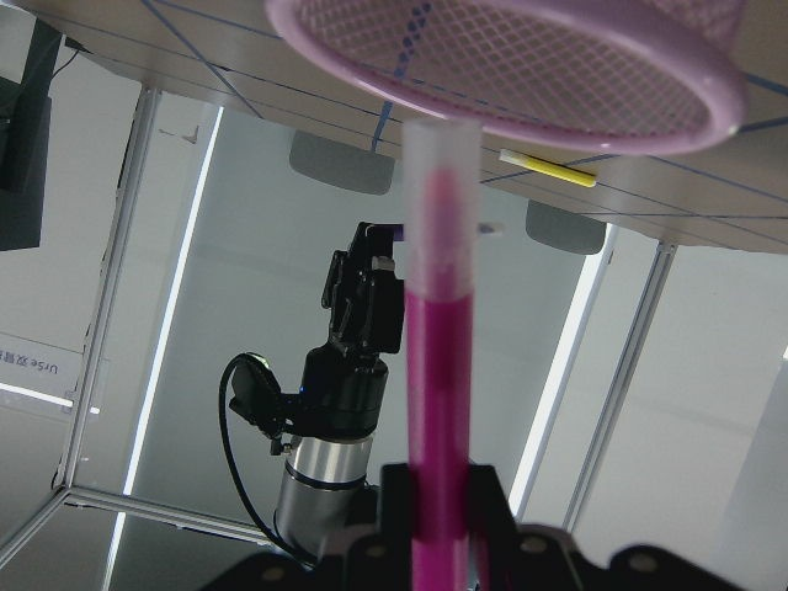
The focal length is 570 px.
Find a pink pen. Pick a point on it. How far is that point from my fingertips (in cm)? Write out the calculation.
Where the fingertips would meet: pixel (438, 501), depth ≈ 16.0 cm
Pink pen: pixel (441, 148), depth ≈ 12.2 cm
Ahead = object depth - fingertip depth = 12.2 - 16.0 = -3.8 cm
Right of the fingertips ≈ -0.2 cm
Down from the fingertips ≈ -8.9 cm
Total distance = √(ahead² + right² + down²) = √((-3.8)² + (-0.2)² + (-8.9)²) = 9.7 cm
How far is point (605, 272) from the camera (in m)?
2.52
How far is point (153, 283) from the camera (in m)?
2.48
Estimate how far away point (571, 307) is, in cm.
254.4
